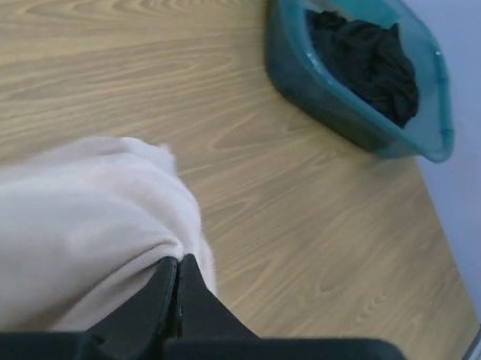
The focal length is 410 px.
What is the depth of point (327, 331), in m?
0.504
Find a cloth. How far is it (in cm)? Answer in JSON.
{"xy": [359, 52], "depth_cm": 61.6}
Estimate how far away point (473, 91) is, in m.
0.670
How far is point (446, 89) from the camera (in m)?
0.674
